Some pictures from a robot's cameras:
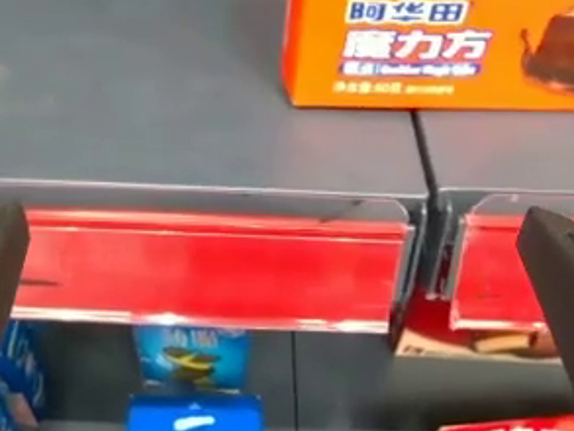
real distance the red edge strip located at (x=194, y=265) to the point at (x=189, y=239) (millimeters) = 10
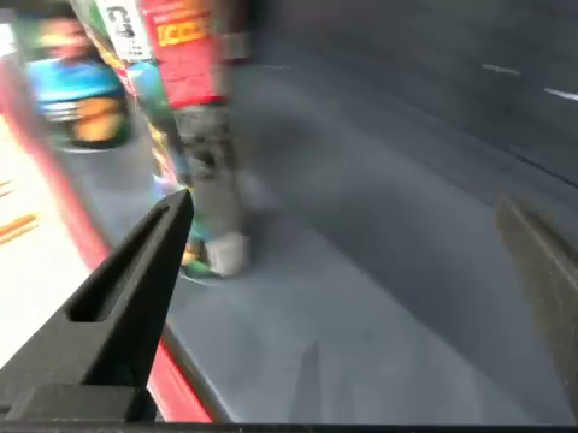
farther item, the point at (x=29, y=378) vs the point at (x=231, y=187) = point at (x=231, y=187)
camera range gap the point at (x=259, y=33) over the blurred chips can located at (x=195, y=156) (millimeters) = 328
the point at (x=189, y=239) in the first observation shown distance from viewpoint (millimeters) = 209
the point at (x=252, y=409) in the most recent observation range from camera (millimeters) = 245
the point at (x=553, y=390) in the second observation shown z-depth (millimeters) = 252
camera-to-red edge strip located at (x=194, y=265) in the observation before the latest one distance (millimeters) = 214
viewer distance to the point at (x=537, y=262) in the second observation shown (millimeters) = 94
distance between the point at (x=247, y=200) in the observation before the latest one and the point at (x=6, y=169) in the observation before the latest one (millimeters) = 81
